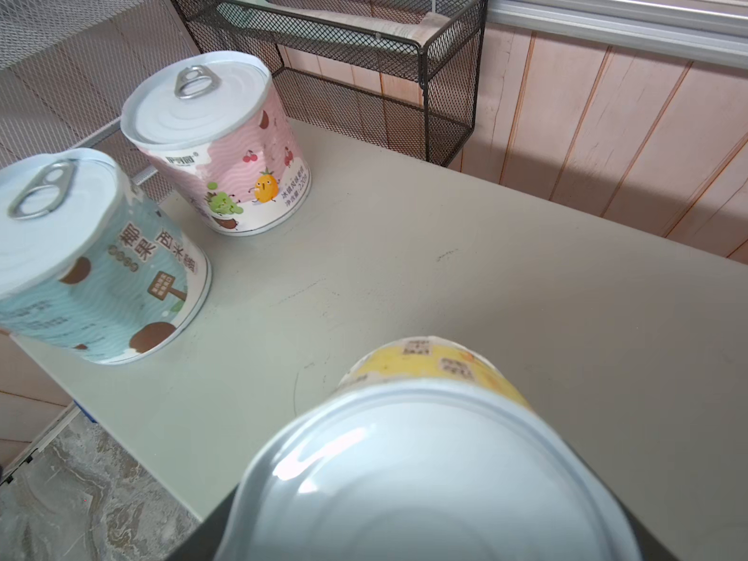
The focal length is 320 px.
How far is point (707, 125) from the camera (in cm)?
30.4
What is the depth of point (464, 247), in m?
0.18
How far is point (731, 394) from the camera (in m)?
0.13
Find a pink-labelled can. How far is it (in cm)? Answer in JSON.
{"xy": [203, 119], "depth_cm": 15.2}
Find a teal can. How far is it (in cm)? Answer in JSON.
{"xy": [96, 277], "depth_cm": 12.4}
